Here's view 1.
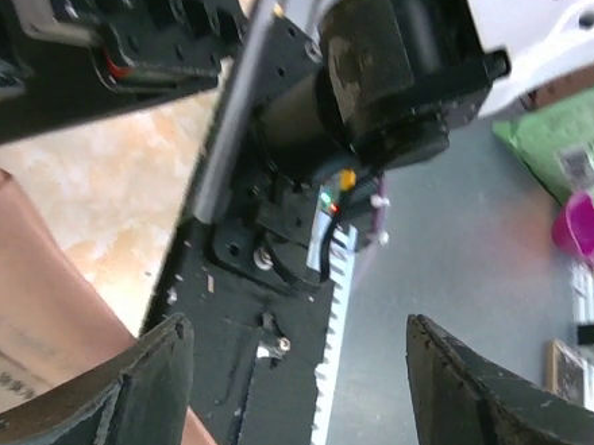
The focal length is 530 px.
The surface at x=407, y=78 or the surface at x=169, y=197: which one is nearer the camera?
The surface at x=407, y=78 is closest.
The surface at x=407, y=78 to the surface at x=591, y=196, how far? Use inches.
Roughly 18.3in in a straight line.
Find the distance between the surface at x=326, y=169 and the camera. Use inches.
Estimated at 12.7in.
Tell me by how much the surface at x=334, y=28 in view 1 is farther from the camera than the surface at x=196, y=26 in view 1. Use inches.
4.9in behind.
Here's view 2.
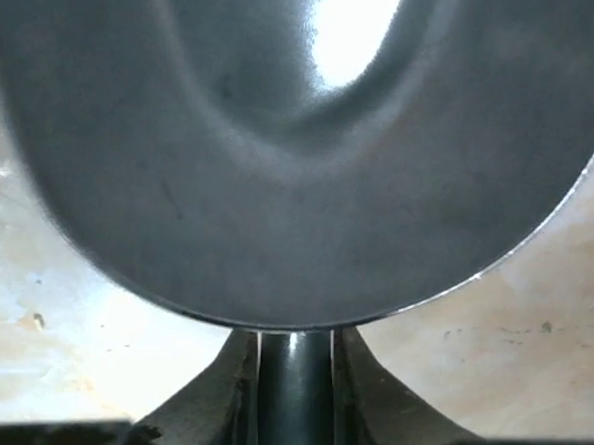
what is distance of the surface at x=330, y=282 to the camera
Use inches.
That's 3.9in.
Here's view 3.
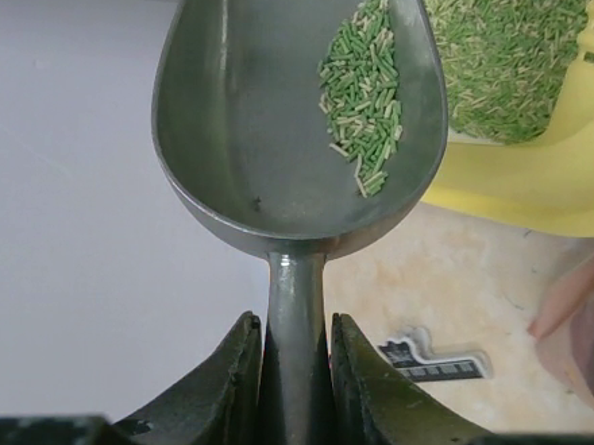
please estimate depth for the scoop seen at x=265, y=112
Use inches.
About 7.0in.
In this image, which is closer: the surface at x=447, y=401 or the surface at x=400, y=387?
The surface at x=400, y=387 is nearer the lens.
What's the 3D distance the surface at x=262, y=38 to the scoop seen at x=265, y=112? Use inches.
Straight line: 1.0in.
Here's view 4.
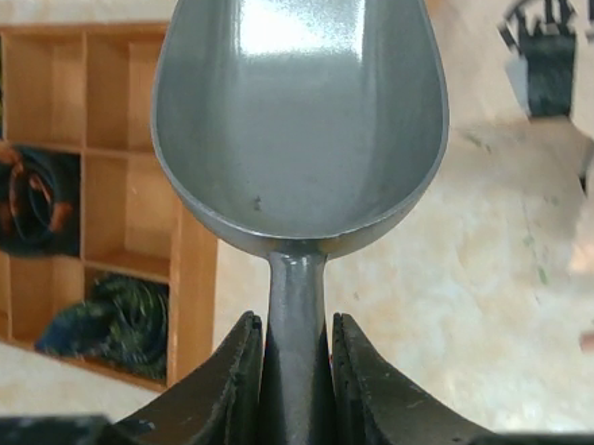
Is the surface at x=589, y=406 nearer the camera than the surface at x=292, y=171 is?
no
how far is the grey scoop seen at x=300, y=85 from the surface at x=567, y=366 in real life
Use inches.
~9.7in
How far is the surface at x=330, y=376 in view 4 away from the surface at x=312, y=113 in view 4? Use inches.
3.6in or so.
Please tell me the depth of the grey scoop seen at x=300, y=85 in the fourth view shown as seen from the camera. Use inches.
About 7.2in.
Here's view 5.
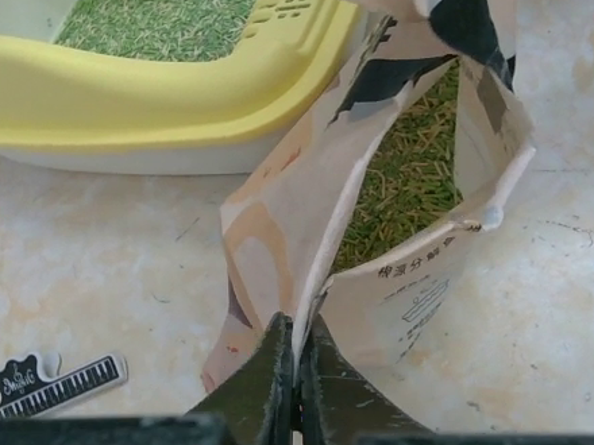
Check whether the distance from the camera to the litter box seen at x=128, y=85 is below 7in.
no
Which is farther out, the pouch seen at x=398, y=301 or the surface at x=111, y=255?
The surface at x=111, y=255 is the farther one.
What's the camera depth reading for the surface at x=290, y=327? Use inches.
It's 5.3in away.
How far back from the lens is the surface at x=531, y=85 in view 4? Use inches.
The surface at x=531, y=85 in view 4 sits about 8.2in away.
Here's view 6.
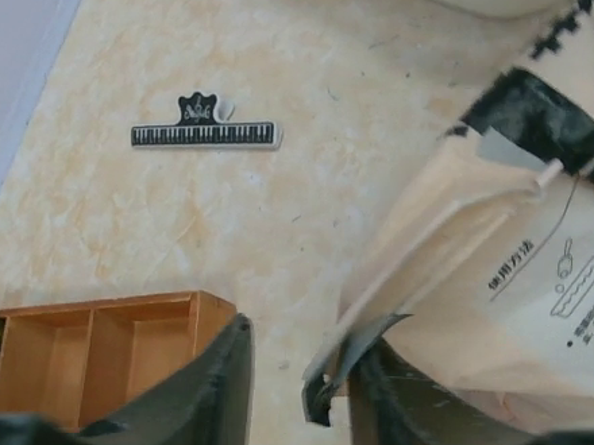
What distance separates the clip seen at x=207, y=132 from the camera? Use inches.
I'd say 17.1in.
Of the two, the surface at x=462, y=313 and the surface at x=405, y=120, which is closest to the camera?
The surface at x=462, y=313 is the nearer one.
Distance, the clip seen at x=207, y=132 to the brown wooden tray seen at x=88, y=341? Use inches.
The distance is about 7.4in.
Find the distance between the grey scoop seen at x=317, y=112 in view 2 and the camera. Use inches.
Roughly 4.2in.
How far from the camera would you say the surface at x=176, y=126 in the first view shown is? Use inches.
It's about 12.4in away.
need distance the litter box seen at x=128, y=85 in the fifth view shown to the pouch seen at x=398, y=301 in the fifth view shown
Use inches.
~8.9in
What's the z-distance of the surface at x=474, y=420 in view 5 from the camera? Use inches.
The depth is 10.7in.
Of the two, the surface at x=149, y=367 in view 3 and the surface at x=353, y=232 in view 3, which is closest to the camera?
It's the surface at x=353, y=232 in view 3.
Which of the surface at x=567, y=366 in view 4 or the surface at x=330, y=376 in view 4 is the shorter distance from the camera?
The surface at x=330, y=376 in view 4, by the look of it.
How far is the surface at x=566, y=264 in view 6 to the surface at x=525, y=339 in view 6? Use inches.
Just about 1.0in.
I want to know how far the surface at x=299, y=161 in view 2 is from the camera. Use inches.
Its depth is about 4.3in.
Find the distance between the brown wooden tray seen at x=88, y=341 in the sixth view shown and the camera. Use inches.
Estimated at 14.0in.
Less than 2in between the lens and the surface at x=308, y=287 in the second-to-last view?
no
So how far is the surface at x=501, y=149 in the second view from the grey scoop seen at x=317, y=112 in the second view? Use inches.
They're about 1.4in apart.
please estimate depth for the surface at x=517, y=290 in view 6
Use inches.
6.0in from the camera.
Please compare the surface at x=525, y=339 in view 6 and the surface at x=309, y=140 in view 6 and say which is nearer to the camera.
It looks like the surface at x=525, y=339 in view 6 is nearer.
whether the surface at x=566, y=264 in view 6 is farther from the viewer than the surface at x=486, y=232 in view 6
yes
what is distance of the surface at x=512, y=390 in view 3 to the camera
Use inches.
Its depth is about 14.0in.
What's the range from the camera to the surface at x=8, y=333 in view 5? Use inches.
Looks like 15.8in.
